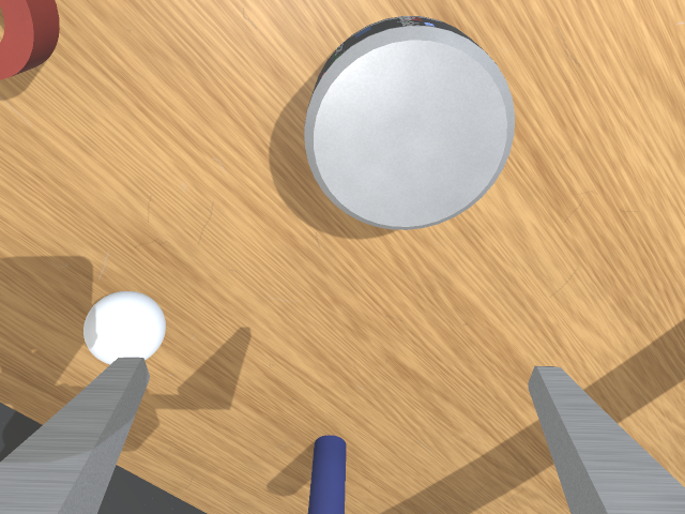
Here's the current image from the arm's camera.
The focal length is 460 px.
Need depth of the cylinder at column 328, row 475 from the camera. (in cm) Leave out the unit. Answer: 32.6
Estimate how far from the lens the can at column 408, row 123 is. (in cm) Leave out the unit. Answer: 18.2
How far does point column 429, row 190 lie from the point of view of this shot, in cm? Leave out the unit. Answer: 19.8
